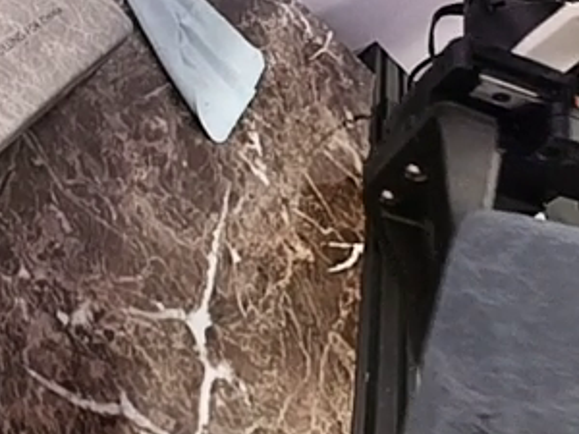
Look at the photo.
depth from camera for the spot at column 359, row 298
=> 0.441 metres.
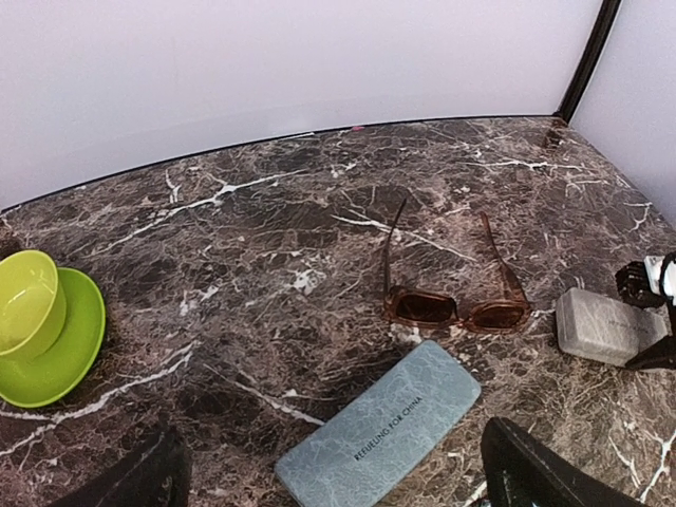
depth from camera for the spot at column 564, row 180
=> 0.514 metres.
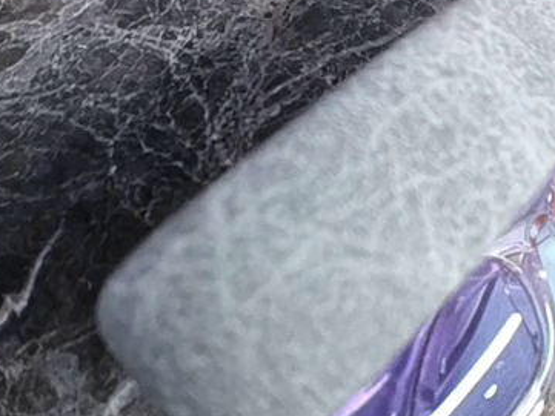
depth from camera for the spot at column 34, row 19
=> 0.128 metres.
